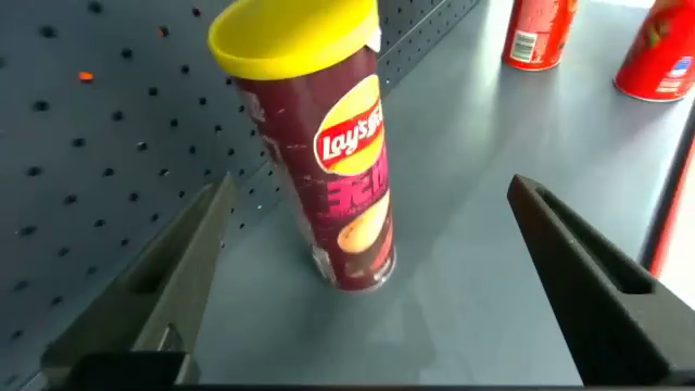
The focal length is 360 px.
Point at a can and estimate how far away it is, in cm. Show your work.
Position in the image: (541, 17)
Edges: (509, 25), (565, 39)
Apparent size = √((565 - 509)² + (39 - 25)²) = 58 px
Real size ≈ 6.1 cm
Depth = focal length · real size / apparent size = 360 · 6.1 / 58 = 37.9 cm
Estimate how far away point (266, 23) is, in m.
0.139
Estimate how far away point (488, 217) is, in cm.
30.7
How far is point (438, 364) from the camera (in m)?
0.241
